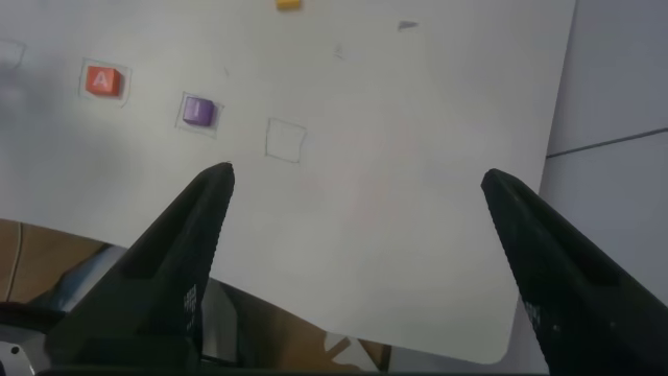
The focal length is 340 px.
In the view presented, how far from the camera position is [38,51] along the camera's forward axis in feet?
1.314

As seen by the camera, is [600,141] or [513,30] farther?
[513,30]

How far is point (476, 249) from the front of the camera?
0.461 m

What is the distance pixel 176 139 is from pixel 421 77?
0.331 m

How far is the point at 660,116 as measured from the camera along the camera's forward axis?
35.8cm

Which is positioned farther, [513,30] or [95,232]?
[513,30]

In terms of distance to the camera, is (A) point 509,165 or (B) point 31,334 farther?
(A) point 509,165

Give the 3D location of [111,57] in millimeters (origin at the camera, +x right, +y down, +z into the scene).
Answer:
(-270, -164, 411)

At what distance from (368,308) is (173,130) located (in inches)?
13.12

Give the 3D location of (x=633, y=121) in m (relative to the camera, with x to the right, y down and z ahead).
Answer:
(0.347, -0.081, 0.386)

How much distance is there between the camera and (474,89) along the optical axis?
1.559 feet

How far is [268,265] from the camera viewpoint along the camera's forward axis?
42.4 cm

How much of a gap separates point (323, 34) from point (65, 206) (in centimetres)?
38.1

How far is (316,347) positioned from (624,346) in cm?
113.5

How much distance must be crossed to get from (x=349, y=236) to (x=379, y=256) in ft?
0.157

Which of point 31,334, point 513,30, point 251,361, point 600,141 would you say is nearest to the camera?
point 31,334

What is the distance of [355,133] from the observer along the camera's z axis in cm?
44.9

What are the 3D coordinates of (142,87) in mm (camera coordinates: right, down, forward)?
(-233, -129, 414)

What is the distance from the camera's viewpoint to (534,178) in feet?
1.571

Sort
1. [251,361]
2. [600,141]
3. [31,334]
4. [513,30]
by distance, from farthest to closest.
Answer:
[251,361] > [513,30] > [600,141] > [31,334]

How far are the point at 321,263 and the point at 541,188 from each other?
1.146 feet

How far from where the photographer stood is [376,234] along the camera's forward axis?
445mm

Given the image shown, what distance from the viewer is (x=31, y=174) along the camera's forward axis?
0.392 m
